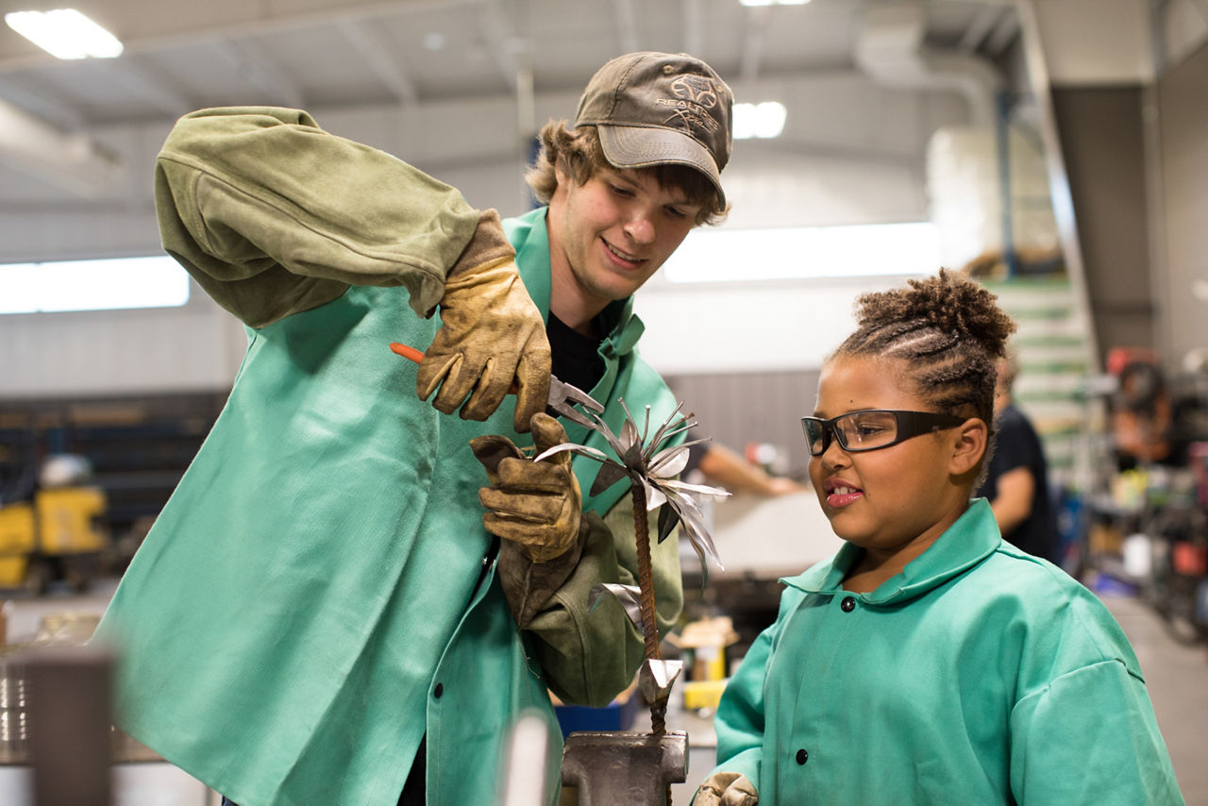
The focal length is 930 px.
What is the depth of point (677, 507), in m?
1.053
